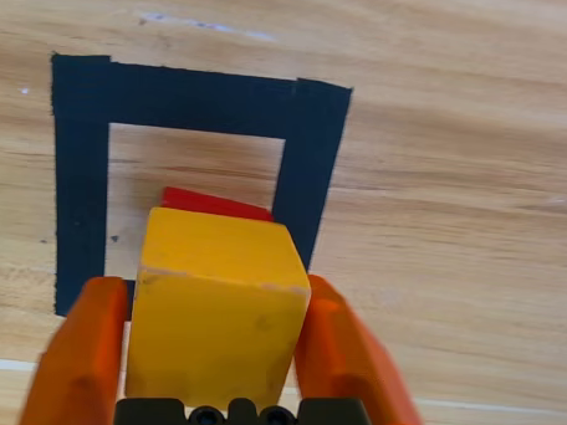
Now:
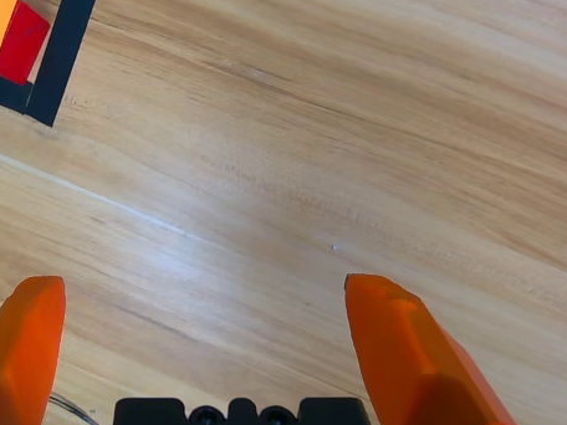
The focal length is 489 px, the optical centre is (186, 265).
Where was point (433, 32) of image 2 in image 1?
out of view
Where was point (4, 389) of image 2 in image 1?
on the gripper
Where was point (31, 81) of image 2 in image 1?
hidden
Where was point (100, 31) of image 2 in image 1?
[350, 201]
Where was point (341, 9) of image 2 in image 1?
out of view
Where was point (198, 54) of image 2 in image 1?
[509, 198]
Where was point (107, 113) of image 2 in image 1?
[372, 303]
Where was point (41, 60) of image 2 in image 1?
hidden
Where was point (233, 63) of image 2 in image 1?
[565, 199]
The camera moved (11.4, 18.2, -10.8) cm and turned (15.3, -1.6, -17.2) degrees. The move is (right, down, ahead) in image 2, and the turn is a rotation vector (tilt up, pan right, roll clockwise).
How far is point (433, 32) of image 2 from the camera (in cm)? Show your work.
In image 1: out of view, so can't triangulate
Depth ~ 26.2 cm
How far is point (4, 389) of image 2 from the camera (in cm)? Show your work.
In image 1: it moves with the camera, so can't triangulate
Depth ~ 10.0 cm
